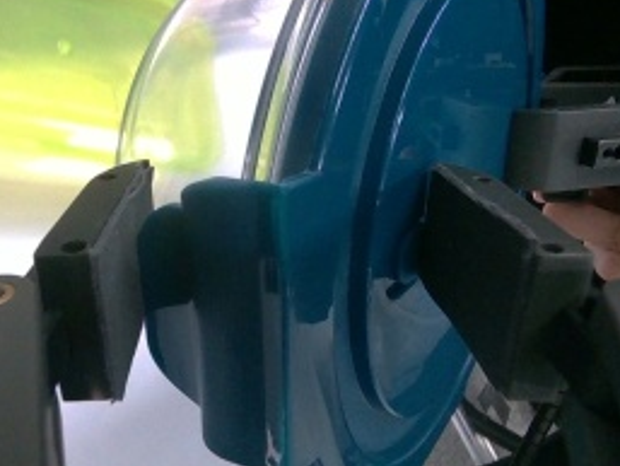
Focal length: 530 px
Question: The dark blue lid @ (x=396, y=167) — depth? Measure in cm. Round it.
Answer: Depth: 11cm.

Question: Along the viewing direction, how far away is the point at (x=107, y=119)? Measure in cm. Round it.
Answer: Estimated at 27cm.

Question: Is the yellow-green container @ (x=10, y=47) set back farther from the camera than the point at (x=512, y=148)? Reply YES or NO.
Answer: YES

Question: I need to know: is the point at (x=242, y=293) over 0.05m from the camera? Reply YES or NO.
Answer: YES

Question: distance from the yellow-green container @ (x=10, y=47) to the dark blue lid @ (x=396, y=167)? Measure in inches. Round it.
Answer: My estimate is 9in.

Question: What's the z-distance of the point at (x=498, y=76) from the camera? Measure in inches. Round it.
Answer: It's roughly 6in from the lens.

